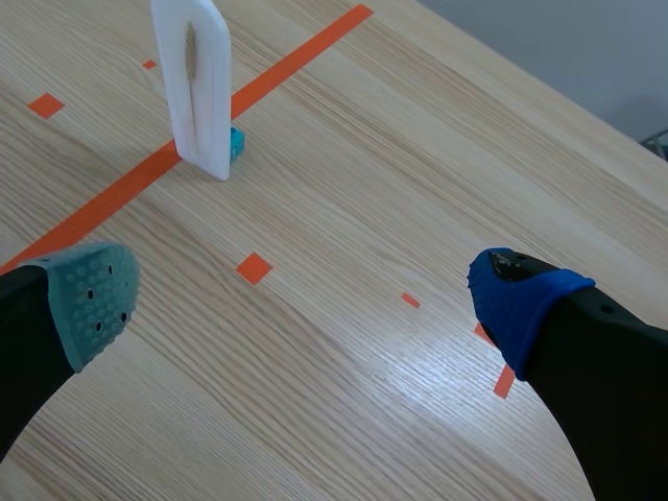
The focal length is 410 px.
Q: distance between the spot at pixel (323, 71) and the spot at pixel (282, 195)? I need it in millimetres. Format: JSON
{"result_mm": 153}

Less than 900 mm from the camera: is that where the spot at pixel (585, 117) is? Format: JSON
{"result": true}

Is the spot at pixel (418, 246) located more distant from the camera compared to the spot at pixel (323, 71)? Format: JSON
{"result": false}

